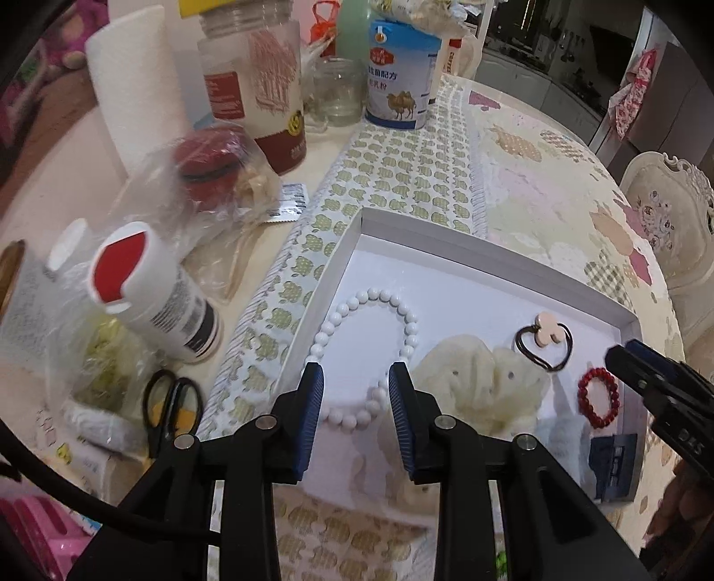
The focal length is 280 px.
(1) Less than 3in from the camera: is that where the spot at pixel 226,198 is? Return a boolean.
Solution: False
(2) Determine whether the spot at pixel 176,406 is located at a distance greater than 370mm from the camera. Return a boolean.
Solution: False
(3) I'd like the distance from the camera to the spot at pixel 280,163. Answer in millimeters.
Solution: 281
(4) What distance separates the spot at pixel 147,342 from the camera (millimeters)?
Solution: 144
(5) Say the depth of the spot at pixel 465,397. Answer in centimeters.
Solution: 15.2
